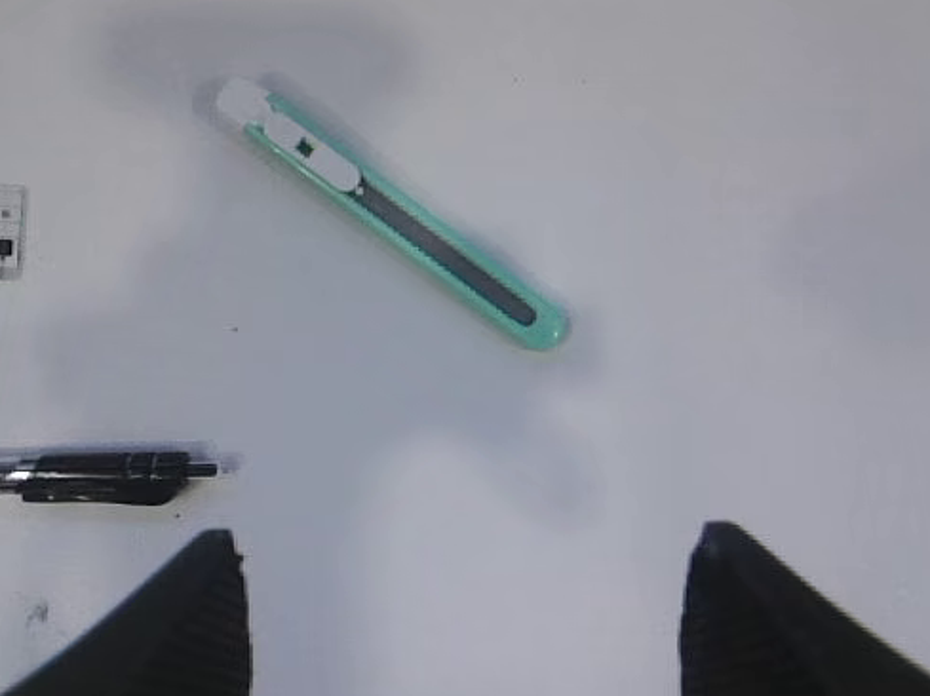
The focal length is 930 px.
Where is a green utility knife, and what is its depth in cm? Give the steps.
Location: (269, 118)
Edges: (225, 86), (558, 342)
Apparent size = √((558 − 225)² + (342 − 86)²) = 420 px
True size ≈ 12.8 cm
Depth = focal length × true size / apparent size = 930 × 12.8 / 420 = 28.3 cm
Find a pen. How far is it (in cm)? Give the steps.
Location: (113, 478)
Edges: (38, 455), (38, 502)
Apparent size = 502 − 455 = 47 px
True size ≈ 1.4 cm
Depth = focal length × true size / apparent size = 930 × 1.4 / 47 = 27.7 cm
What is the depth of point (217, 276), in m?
0.293
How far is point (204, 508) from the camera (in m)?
0.287
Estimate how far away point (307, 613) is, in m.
0.285
